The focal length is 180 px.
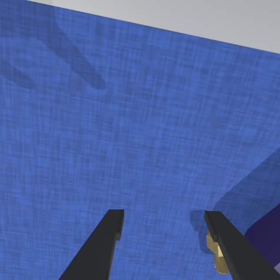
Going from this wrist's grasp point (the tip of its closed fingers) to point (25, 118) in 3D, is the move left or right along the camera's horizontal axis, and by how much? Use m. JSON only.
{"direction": "left", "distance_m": 0.115}

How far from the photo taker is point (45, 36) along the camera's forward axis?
0.145 meters

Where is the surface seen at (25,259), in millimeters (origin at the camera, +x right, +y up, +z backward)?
(-133, -140, -219)

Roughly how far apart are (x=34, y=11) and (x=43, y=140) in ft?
0.334

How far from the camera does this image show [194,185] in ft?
0.592

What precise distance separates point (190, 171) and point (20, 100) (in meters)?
0.165

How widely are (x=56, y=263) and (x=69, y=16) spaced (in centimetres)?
25.3

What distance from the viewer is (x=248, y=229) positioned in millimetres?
193

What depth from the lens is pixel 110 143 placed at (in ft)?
0.558

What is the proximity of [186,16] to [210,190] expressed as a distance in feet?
0.506

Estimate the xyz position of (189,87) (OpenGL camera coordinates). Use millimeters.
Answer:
(42, 44, -152)

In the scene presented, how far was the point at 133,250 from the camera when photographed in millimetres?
209

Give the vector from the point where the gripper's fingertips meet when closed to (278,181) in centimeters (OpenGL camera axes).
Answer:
(12.2, 0.1, -7.1)

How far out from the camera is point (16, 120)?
167 mm

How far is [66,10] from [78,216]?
18.7cm

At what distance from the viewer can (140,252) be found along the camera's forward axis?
0.210 meters

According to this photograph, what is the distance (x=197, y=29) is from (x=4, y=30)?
14.8cm

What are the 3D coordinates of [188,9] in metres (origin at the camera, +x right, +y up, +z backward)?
(0.036, 0.097, -0.136)

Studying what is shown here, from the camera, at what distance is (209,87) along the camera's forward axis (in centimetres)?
15.2

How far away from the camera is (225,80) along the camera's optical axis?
14.9 cm
